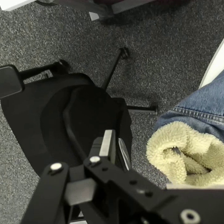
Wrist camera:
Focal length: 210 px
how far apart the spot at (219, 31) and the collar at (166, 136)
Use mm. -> 957 mm
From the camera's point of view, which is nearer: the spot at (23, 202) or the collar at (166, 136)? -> the collar at (166, 136)
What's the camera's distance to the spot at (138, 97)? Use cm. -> 127.6 cm
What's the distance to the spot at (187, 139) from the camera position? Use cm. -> 39.2 cm
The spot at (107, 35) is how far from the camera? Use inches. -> 46.9 in
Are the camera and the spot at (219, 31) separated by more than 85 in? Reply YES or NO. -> NO
